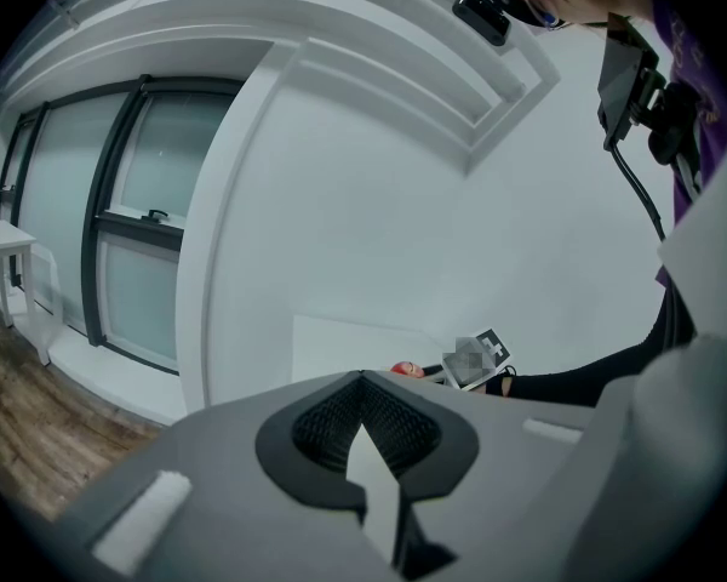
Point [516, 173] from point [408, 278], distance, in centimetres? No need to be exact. 64 cm
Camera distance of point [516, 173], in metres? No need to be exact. 0.52 m
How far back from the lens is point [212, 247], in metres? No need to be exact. 0.50 m
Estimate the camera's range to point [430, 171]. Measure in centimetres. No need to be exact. 70 cm
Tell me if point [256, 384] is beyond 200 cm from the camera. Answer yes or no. no
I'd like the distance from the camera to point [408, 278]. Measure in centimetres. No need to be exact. 79 cm
